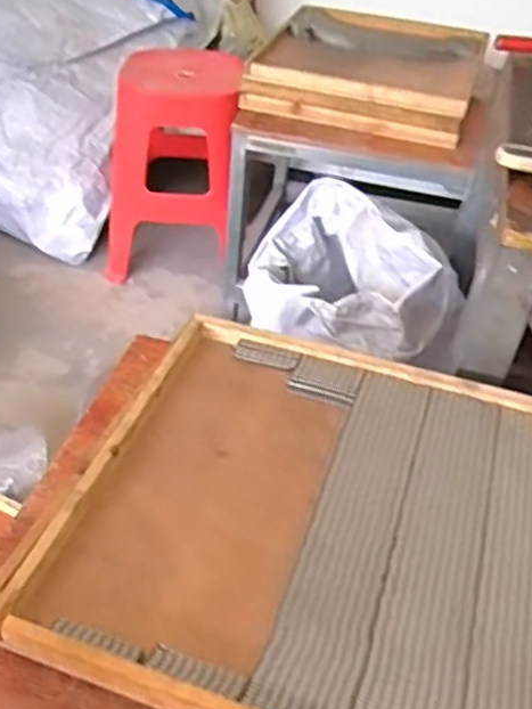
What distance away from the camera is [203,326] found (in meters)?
0.783

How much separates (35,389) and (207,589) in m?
1.112

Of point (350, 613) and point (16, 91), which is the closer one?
point (350, 613)

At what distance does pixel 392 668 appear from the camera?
0.512 m

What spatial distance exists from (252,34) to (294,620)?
196.0 centimetres

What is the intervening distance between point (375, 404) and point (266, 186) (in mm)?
1311

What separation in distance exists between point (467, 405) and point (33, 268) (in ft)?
4.738

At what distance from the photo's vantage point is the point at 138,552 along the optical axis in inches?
22.27

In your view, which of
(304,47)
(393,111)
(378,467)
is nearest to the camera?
(378,467)

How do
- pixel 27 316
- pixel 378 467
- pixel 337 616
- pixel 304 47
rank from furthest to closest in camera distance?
pixel 27 316
pixel 304 47
pixel 378 467
pixel 337 616

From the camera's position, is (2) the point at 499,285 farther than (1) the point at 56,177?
No

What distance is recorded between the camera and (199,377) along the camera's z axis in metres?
0.737

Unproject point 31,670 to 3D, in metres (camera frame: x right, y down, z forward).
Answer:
(-0.177, 0.238, 0.534)

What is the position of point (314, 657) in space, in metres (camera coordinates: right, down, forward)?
(0.034, 0.212, 0.510)

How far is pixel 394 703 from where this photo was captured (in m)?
0.491

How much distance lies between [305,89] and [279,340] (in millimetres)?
744

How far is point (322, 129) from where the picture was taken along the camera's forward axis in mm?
1355

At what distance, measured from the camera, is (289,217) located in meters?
1.311

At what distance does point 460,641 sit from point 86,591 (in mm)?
281

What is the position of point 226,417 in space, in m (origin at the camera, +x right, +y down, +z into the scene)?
(-0.039, 0.061, 0.704)

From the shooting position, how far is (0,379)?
5.031ft

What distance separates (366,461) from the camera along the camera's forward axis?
661 mm

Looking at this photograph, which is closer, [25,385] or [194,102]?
[25,385]
